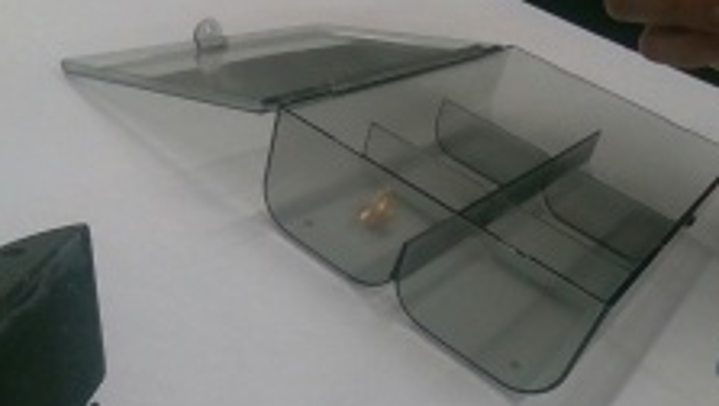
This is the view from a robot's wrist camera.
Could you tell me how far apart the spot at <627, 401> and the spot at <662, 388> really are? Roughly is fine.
approx. 2 centimeters
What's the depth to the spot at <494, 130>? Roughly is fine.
approx. 38 centimeters
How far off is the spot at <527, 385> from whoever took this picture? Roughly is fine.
approx. 22 centimeters
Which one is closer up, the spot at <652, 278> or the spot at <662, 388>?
the spot at <662, 388>
